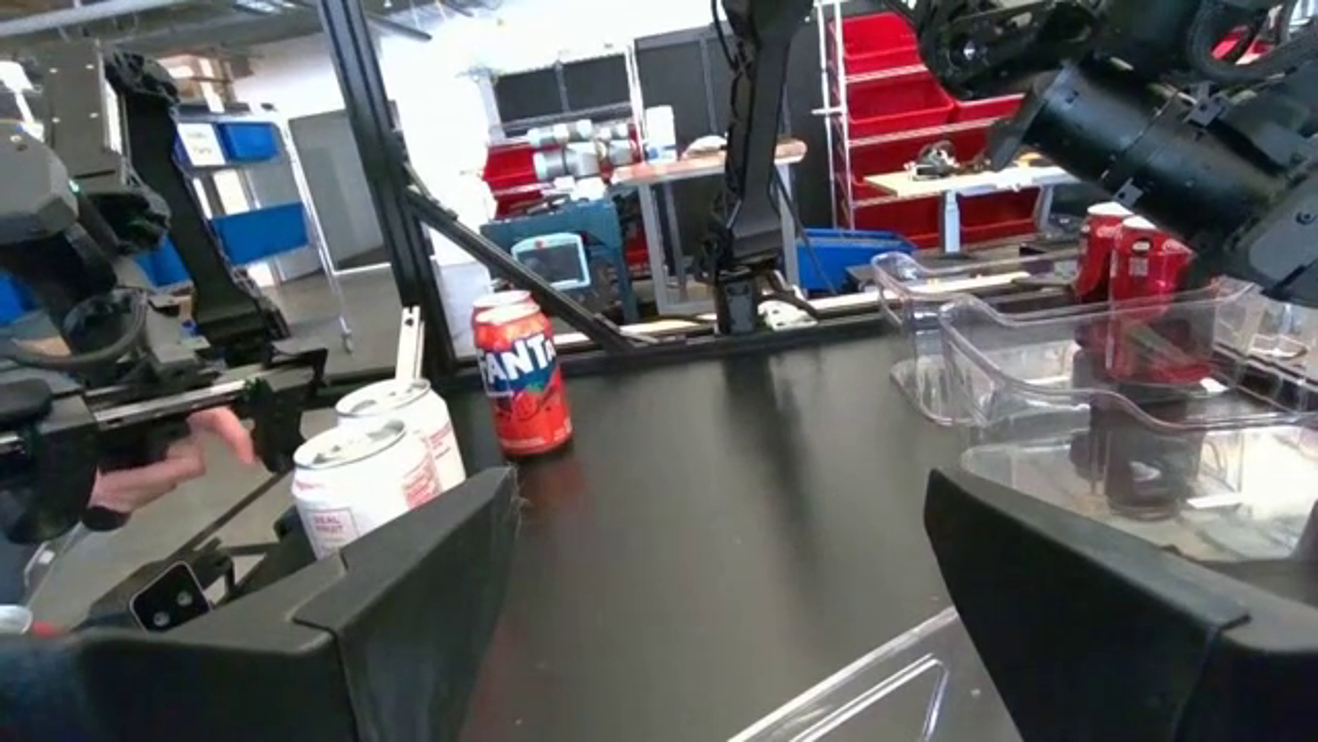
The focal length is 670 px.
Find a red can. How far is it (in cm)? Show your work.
Location: (515, 330)
Endpoints: (506, 305), (538, 452)
Apparent span = sqrt((538 - 506)^2 + (452 - 305)^2) = 150 px
Physical span: about 12.5 cm
Distance from the camera = focal length * physical span / apparent span = 670 * 12.5 / 150 = 55.8 cm
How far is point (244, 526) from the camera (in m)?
0.538
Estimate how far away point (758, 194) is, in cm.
67.6
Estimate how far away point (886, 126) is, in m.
3.323
